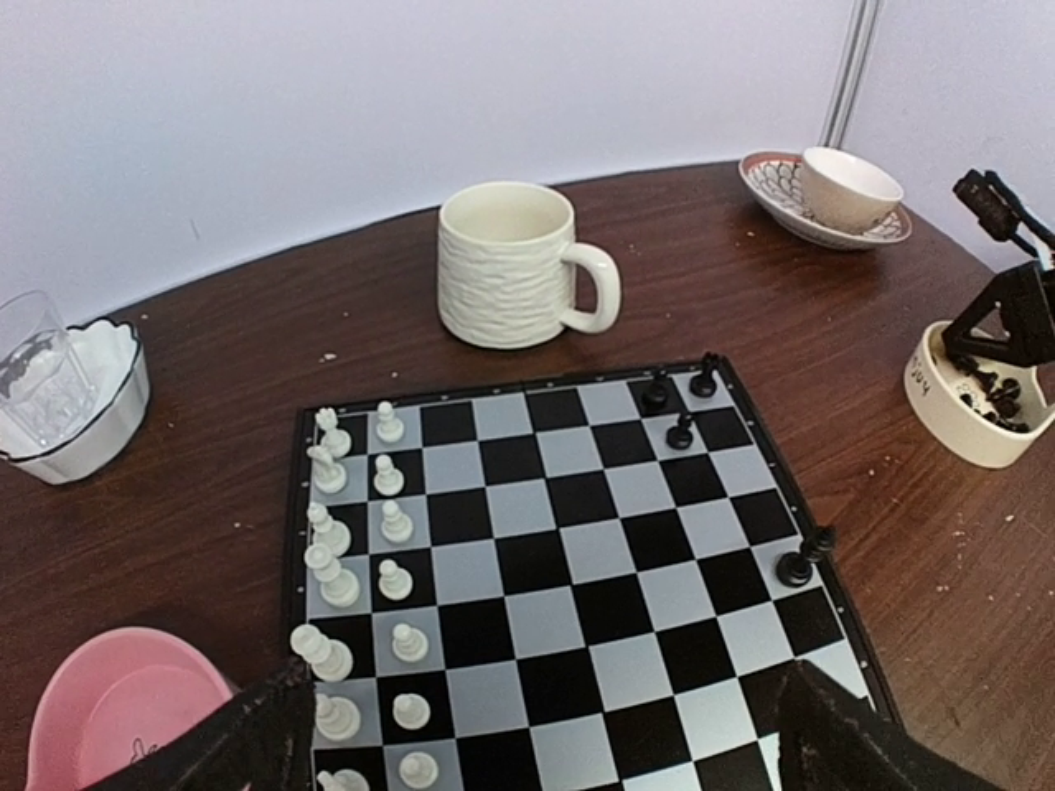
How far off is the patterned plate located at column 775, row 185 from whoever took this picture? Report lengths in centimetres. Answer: 57.6 centimetres.
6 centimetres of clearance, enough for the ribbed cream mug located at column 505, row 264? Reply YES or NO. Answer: NO.
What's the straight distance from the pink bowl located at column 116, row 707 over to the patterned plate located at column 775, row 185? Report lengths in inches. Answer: 29.3 inches.
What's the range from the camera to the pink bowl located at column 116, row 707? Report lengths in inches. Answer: 7.7 inches.
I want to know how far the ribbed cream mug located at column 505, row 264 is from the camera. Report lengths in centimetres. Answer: 33.2 centimetres.
